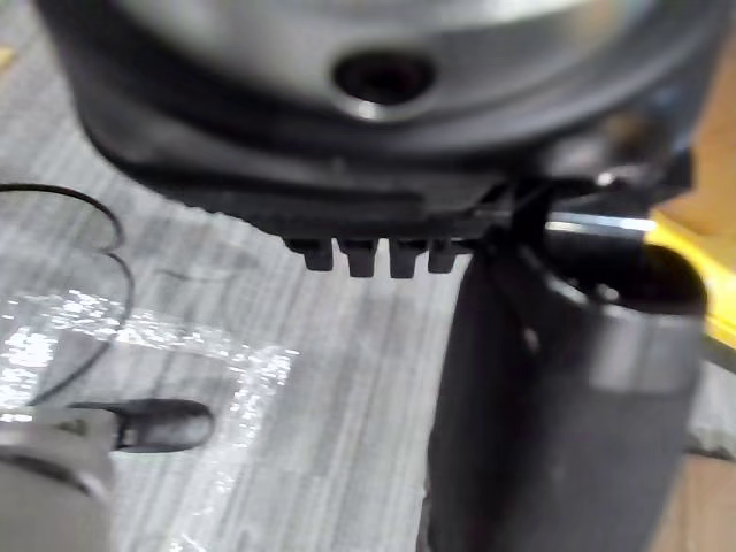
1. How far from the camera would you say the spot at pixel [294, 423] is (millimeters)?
594mm
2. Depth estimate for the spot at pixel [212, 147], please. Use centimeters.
4.7cm
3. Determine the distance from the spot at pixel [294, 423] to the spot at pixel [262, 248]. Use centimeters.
31.5cm
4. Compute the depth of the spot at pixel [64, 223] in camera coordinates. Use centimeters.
52.0cm
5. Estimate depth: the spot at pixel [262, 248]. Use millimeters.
621mm
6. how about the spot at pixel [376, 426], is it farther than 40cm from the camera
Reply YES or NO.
YES
